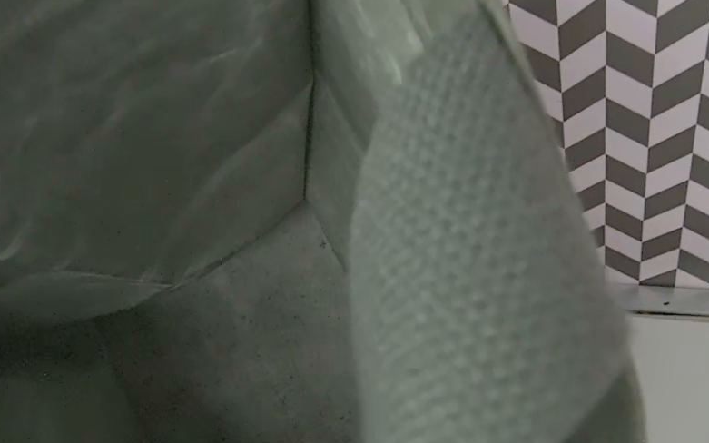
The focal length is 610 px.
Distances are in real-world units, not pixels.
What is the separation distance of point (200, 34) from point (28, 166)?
0.04 m

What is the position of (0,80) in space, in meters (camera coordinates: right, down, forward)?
(-0.052, -0.019, 0.091)

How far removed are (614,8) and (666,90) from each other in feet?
0.17

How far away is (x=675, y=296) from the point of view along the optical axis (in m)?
0.42

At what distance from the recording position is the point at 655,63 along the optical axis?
1.007ft

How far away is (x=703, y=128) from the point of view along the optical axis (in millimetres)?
325

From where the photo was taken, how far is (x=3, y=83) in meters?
0.09

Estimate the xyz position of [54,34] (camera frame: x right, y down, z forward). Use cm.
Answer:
(-4.4, -2.5, 9.0)

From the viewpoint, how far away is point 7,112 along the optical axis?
98mm

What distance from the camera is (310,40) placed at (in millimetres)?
142

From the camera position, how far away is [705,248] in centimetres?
38.2

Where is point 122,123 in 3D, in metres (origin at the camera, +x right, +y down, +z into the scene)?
(-0.046, -0.018, 0.122)

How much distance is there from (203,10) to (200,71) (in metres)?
0.02

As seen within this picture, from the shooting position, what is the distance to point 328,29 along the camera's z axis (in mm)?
125

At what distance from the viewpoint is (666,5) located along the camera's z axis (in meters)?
0.29
